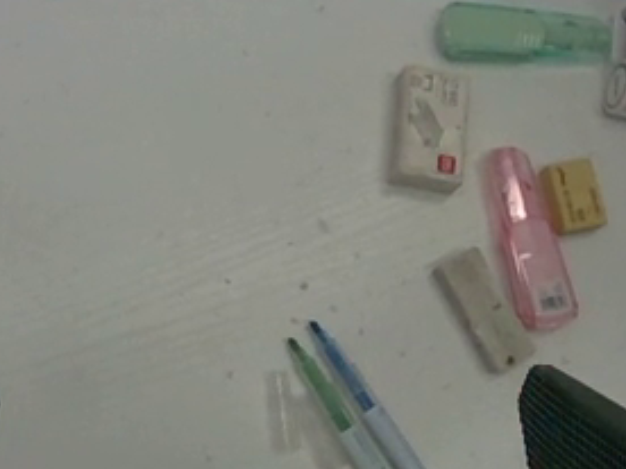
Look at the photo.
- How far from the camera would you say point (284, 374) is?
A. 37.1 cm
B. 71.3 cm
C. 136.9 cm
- A.
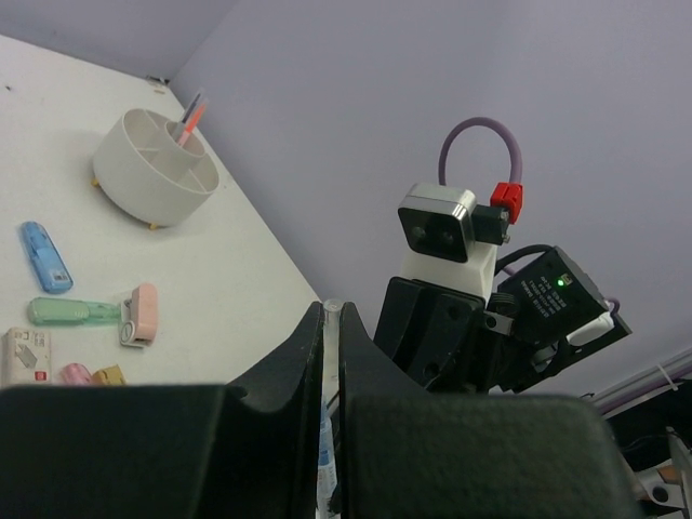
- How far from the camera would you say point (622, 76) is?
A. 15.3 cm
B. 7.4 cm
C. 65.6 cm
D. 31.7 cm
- C.
